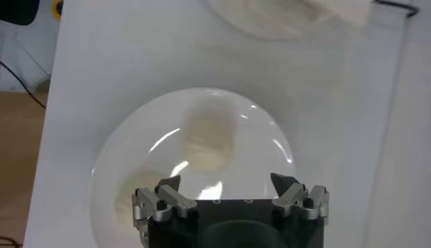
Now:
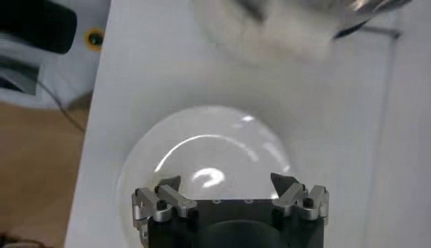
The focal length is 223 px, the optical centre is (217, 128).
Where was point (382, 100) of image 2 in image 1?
[391, 85]
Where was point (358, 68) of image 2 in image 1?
[368, 49]
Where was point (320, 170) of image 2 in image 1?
[323, 163]
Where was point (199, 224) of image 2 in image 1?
on the gripper
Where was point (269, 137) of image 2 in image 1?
[271, 126]
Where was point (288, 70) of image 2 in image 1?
[293, 49]
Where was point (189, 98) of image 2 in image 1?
[177, 79]
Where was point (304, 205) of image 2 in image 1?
on the gripper
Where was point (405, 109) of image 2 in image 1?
[414, 96]
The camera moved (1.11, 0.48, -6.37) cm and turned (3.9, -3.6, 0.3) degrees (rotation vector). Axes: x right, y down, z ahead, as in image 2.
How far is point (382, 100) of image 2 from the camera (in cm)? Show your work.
Match in image 1: (391, 85)
Lens distortion: small
With the camera's turn undone = (391, 85) rotated by (-3.9, 3.6, -0.3) degrees = (412, 98)
Disparity in x = 412 - 382 = 30 px
Pixels from centre = 412 - 217 = 195 px
Depth = (focal length * move right - pixels from centre * move ahead) / disparity = (223 * 1.11 - 195 * (-6.37)) / 30 = (247.53 - (-1242.15)) / 30 = 1489.68 / 30 = 49.7 cm
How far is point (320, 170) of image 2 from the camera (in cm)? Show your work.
Match in image 1: (323, 163)
Lens distortion: small
With the camera's turn undone = (323, 163) rotated by (-3.9, 3.6, -0.3) degrees = (343, 180)
Disparity in x = 343 - 320 = 23 px
Pixels from centre = 343 - 217 = 126 px
Depth = (focal length * move right - pixels from centre * move ahead) / disparity = (223 * 1.11 - 126 * (-6.37)) / 23 = (247.53 - (-802.62)) / 23 = 1050.15 / 23 = 45.7 cm
